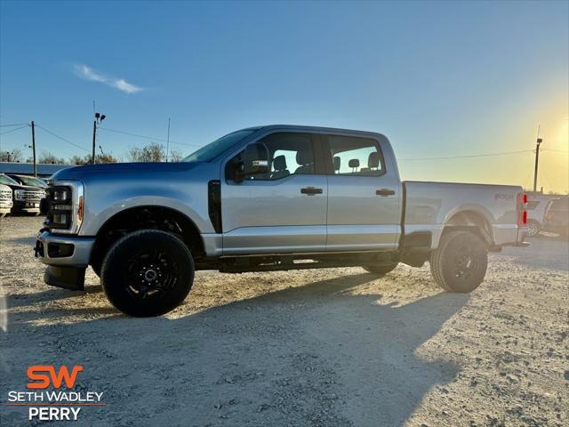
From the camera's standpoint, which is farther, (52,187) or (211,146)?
(211,146)

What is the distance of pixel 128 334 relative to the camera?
344 cm

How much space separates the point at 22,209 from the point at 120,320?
1473cm

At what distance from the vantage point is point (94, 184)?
12.5 ft

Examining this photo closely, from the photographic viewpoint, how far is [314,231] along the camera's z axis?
4664 mm

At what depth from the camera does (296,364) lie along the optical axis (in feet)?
9.67

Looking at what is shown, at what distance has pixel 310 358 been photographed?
10.1 ft

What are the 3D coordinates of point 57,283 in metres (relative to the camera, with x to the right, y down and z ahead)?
(-2.30, 0.71, 3.94)

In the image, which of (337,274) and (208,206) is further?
(337,274)

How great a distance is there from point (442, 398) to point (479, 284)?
3.56m

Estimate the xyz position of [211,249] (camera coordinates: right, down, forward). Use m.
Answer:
(-0.80, 0.39, 4.26)

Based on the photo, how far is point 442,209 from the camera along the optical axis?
5.42 meters

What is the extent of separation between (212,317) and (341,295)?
1.87 metres

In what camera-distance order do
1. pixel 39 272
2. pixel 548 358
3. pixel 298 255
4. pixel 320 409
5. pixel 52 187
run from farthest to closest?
1. pixel 39 272
2. pixel 298 255
3. pixel 52 187
4. pixel 548 358
5. pixel 320 409

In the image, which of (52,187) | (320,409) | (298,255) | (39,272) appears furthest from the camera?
(39,272)

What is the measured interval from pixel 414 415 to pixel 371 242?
285 cm

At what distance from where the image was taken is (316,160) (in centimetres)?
484

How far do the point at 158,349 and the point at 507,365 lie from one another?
2794 mm

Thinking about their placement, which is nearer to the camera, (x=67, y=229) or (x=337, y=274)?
(x=67, y=229)

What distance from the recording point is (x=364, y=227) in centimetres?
495

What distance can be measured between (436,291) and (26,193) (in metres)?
16.3

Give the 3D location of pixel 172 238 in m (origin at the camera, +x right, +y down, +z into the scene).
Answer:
(-1.15, 0.26, 3.97)

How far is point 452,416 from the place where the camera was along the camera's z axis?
7.63 feet
